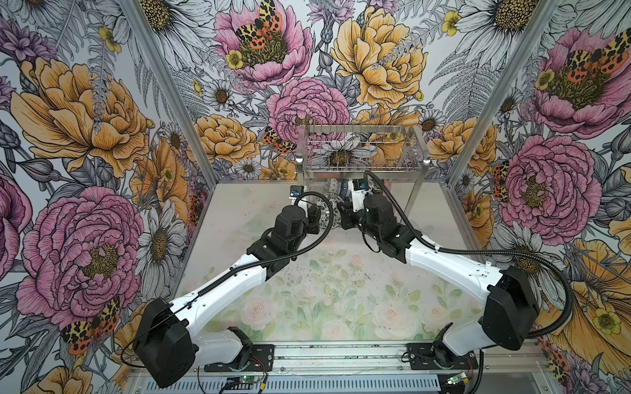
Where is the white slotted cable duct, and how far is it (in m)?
(410, 384), 0.719 m
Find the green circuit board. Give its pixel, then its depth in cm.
(244, 379), 71.5 cm
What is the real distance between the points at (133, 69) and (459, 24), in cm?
100.3
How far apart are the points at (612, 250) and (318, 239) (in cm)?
69.4
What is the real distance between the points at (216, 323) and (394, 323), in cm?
58.5
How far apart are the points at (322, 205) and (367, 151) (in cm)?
46.2
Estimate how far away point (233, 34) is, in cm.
78.7
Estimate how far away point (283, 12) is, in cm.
75.0
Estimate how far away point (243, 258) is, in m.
0.537
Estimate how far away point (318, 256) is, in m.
0.971
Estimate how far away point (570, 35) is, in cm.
67.8
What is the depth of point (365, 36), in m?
0.803
